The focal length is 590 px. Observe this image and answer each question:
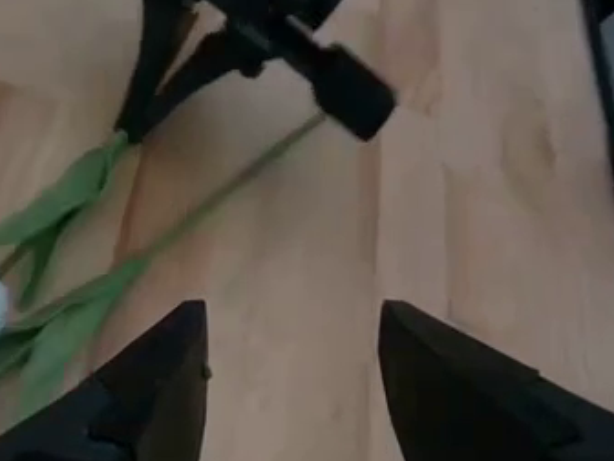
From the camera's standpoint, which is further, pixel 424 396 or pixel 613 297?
pixel 613 297

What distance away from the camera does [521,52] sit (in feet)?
1.582

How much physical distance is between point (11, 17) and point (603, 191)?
40.8cm

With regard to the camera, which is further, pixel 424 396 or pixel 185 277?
pixel 185 277

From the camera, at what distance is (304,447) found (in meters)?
0.275

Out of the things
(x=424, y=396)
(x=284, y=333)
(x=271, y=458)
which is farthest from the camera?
(x=284, y=333)

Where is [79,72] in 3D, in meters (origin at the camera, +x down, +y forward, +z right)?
(-0.085, 0.306, -0.122)

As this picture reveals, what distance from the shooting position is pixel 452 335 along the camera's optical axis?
0.092m

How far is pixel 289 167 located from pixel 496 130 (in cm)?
17.1

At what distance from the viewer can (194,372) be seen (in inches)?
3.60

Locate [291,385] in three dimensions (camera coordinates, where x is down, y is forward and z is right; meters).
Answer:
(0.074, 0.285, -0.008)

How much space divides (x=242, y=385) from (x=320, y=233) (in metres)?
0.096

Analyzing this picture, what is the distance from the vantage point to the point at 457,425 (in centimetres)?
7.7

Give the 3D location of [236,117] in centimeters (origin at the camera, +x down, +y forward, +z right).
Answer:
(-6.4, 33.7, -4.1)

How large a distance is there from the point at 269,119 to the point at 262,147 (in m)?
0.021

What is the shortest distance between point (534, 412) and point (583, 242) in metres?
0.384

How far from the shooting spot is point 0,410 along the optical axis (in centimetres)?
22.6

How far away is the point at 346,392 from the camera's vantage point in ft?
0.970

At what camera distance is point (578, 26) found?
53.4cm

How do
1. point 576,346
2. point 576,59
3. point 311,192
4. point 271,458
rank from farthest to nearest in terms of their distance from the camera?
1. point 576,59
2. point 576,346
3. point 311,192
4. point 271,458

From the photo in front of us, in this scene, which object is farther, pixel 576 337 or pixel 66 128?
pixel 576 337

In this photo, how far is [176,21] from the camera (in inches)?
10.35

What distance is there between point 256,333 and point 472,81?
0.262 metres
